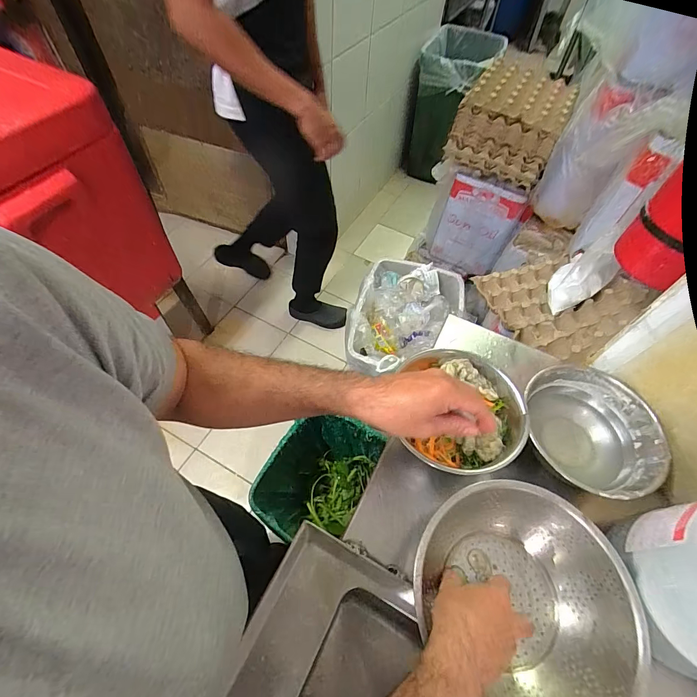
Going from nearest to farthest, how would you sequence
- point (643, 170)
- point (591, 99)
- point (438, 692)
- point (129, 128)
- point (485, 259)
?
point (438, 692)
point (643, 170)
point (591, 99)
point (485, 259)
point (129, 128)

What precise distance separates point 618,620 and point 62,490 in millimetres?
478

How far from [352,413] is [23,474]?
23.6 centimetres

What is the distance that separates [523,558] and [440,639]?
18.8cm

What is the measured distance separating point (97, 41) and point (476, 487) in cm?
194.8

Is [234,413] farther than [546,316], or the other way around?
[546,316]

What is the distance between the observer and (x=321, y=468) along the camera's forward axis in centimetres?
103.5

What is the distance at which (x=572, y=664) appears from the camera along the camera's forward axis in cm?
35.8

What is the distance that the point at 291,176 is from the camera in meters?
1.204

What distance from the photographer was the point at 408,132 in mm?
2099

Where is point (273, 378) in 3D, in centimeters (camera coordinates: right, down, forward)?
(-7.3, 2.9, 35.1)

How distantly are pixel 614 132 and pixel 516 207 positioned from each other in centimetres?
36.4

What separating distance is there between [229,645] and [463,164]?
1192 millimetres

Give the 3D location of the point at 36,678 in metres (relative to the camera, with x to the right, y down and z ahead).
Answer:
(-0.126, 0.133, 0.146)

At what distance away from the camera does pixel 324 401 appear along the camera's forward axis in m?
0.339

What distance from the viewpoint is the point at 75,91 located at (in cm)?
66.9

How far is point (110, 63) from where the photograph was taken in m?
1.380

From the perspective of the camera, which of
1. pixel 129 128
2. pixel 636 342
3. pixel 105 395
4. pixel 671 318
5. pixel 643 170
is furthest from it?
pixel 129 128

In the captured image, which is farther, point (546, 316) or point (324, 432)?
point (324, 432)

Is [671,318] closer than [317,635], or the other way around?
[317,635]

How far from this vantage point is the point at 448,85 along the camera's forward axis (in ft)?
5.374

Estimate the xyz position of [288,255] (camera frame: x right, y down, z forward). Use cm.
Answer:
(-28.3, -43.7, 170.5)

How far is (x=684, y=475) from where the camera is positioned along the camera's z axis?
0.451 m
